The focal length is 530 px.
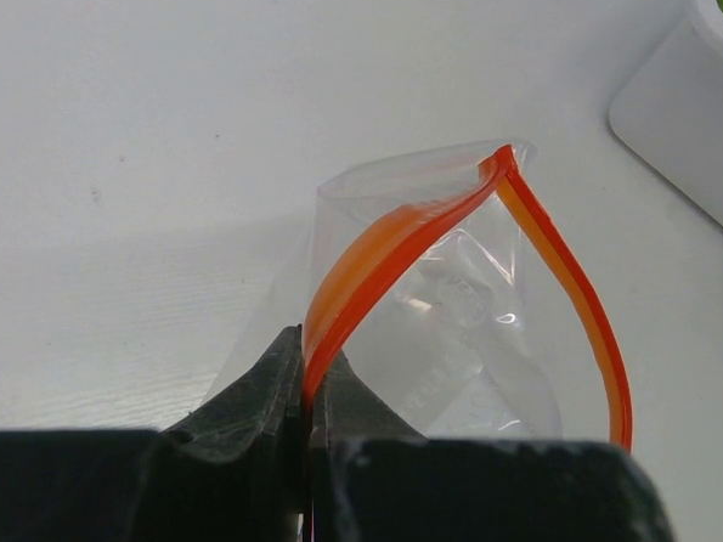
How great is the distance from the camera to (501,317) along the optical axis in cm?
41.2

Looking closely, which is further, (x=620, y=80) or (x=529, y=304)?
(x=620, y=80)

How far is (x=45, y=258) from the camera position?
0.36 meters

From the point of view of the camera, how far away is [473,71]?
518 mm

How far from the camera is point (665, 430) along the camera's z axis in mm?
428

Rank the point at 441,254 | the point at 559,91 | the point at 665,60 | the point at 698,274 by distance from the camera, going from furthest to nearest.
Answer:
the point at 559,91 → the point at 698,274 → the point at 665,60 → the point at 441,254

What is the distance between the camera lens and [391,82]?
19.21 inches

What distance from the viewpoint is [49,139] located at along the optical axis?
38.7 cm

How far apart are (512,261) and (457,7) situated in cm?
28.4

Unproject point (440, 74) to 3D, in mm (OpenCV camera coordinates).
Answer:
(74, -185, 506)

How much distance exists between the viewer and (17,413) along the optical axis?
1.042 ft

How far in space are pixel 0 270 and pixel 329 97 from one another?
0.29 metres

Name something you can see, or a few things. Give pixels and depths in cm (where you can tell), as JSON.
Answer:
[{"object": "bag", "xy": [452, 316], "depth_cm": 40.2}, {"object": "red-orange zipper", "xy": [379, 255]}]

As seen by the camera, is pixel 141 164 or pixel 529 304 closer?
pixel 141 164

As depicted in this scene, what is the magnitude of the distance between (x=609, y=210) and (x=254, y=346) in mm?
345

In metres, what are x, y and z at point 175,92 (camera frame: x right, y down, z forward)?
(-0.154, -0.147, 0.429)

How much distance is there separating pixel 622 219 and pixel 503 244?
0.14 metres

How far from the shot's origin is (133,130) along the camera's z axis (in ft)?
1.33
